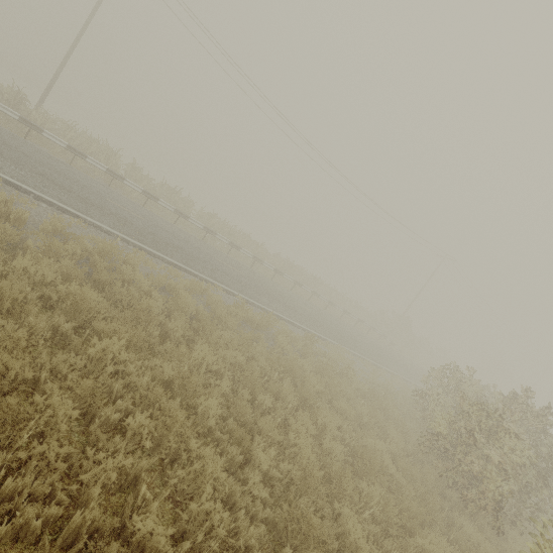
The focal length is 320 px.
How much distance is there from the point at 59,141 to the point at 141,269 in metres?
10.4

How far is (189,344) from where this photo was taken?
7818 mm

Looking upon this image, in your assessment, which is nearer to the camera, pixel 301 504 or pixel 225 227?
pixel 301 504

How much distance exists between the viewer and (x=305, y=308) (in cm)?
2020

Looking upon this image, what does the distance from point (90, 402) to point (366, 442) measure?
6.72 m

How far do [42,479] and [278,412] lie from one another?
15.3 feet

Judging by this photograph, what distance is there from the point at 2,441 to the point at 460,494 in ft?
33.4

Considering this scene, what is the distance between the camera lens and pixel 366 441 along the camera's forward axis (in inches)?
333

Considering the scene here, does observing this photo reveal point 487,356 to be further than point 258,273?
Yes

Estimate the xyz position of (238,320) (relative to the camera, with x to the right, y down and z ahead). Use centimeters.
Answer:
(-128, 144, 1071)

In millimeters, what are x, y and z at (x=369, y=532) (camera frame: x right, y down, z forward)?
(1516, 4206, 5604)

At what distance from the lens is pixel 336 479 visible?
5645mm

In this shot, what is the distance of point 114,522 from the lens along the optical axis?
3057 mm

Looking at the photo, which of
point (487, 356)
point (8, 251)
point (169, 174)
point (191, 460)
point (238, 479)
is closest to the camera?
point (191, 460)

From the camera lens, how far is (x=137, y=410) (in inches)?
179

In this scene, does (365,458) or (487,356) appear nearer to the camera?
(365,458)

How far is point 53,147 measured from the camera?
16.5 metres

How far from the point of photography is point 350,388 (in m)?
11.0

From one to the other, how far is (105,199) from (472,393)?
654 inches

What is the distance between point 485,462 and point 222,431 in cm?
769

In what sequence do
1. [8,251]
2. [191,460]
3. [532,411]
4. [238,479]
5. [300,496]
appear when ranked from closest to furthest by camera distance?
[191,460], [238,479], [300,496], [8,251], [532,411]

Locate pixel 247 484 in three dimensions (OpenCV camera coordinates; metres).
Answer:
(-0.45, 3.10, 4.93)
